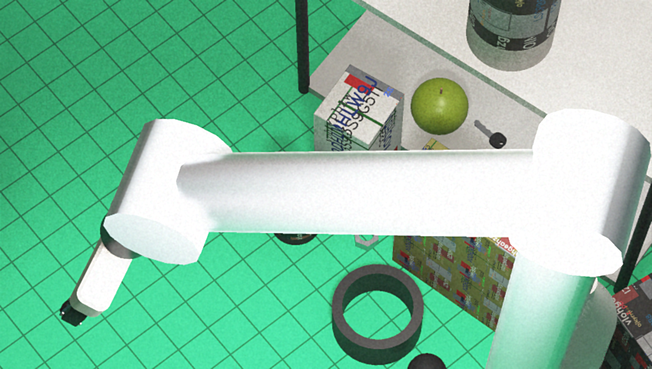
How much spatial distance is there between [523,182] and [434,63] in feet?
2.93

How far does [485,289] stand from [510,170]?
0.67m

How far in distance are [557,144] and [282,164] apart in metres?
0.22

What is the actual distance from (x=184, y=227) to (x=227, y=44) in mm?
792

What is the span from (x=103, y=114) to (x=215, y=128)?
0.13 metres

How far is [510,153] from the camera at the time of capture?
1195 mm

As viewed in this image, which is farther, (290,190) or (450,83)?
(450,83)

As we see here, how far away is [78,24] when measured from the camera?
209.4 cm

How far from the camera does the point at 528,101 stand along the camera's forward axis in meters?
1.74

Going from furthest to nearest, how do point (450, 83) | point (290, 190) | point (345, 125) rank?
1. point (450, 83)
2. point (345, 125)
3. point (290, 190)

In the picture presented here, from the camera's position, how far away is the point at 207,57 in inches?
81.62

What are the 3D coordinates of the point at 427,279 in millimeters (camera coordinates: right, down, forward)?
(110, 104, 1930)

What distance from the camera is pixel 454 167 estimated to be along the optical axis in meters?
1.20

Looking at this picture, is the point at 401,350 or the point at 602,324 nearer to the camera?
the point at 602,324

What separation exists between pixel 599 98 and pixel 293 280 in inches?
16.24

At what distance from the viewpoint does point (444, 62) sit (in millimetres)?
2054

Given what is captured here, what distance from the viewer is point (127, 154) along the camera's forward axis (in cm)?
201.6

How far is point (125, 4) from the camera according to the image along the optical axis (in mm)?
2106

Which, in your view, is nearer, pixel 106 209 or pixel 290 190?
pixel 290 190

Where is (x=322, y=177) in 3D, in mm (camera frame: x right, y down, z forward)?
(-2, -5, 1254)

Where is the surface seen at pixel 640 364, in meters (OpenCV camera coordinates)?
(0.310, 0.178, 1.746)

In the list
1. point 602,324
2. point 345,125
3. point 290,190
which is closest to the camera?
point 290,190

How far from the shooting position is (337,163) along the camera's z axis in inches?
49.41
